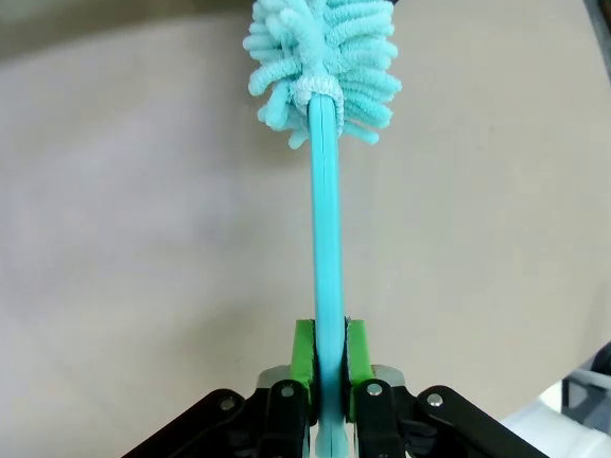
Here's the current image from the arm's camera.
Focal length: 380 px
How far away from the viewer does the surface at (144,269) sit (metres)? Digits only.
0.241
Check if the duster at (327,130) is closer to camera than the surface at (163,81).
yes
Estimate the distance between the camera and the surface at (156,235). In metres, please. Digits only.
0.244
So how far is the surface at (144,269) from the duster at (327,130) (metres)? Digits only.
0.171
